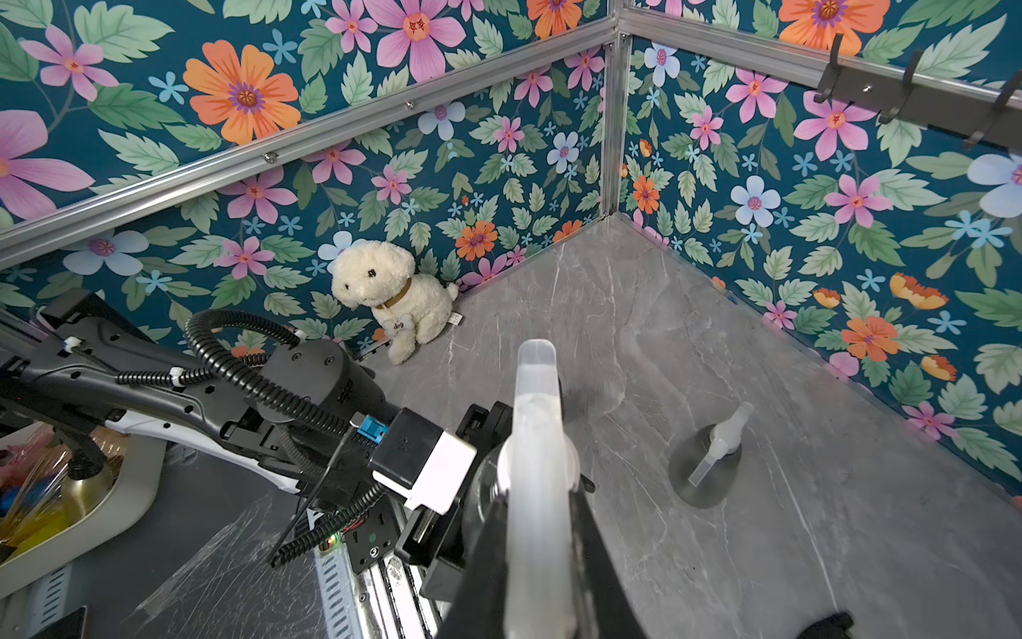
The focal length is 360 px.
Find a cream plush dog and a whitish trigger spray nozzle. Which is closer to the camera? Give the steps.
Cream plush dog: at (410, 300), depth ≈ 69.4 cm
Whitish trigger spray nozzle: at (725, 435), depth ≈ 40.7 cm
Compare the depths: 40.7 < 69.4
Answer: whitish trigger spray nozzle
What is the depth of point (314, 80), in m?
0.496
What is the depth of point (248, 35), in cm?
43.9
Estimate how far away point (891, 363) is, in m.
0.552
